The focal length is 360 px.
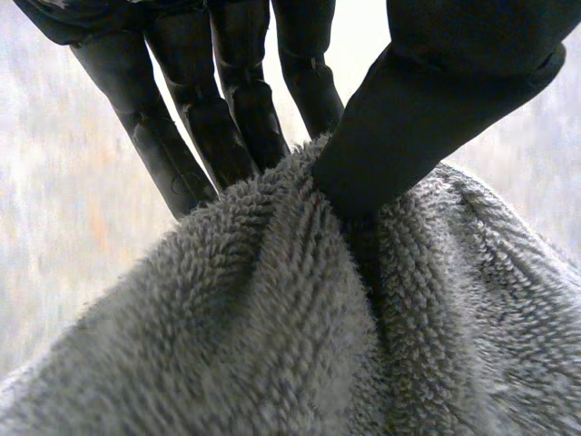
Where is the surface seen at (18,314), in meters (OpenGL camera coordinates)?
(-0.471, -0.162, -0.610)

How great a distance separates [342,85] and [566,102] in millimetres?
598

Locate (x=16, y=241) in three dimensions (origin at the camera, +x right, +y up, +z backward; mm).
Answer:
(-494, -36, -636)

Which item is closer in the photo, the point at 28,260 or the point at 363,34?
the point at 28,260

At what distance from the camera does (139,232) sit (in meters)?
0.667

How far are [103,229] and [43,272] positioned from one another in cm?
12.4

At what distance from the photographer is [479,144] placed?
0.836 meters

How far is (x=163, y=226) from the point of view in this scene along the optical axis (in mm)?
675

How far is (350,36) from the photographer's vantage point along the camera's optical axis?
804 millimetres

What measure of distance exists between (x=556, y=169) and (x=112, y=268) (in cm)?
101.7

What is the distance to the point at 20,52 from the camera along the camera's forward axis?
69.9cm

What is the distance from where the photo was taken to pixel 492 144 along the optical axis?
84.3 centimetres

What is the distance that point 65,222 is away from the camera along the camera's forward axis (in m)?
0.653

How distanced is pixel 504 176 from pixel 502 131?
117mm

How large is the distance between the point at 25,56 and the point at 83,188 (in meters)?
0.297

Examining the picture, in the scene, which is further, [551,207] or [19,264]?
[551,207]

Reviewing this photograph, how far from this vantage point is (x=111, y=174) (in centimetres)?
68.2

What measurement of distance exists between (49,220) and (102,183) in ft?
0.371

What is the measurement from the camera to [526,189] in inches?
32.72

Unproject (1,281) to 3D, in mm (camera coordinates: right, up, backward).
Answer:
(-508, -105, -618)

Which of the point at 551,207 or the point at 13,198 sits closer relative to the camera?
the point at 13,198
